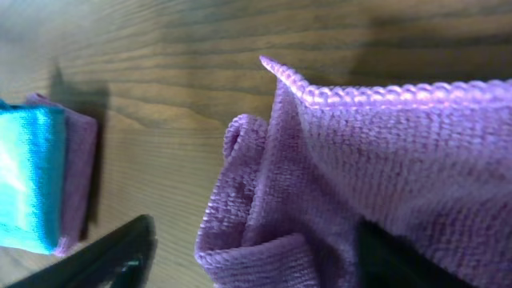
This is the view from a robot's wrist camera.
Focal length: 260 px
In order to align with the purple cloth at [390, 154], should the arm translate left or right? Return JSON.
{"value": "right"}
